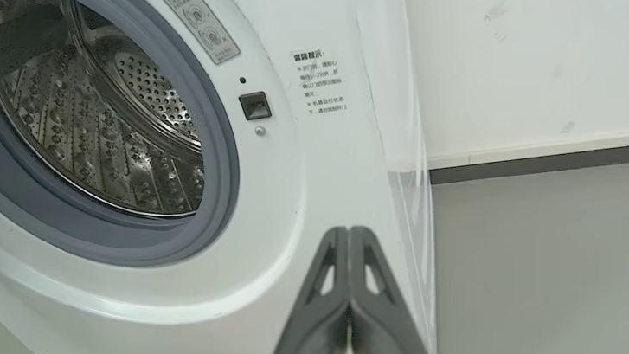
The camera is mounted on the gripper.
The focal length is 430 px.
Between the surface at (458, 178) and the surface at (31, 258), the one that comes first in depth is the surface at (31, 258).
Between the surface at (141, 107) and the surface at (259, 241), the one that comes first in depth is the surface at (259, 241).
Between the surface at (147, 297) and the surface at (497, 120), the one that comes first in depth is the surface at (147, 297).
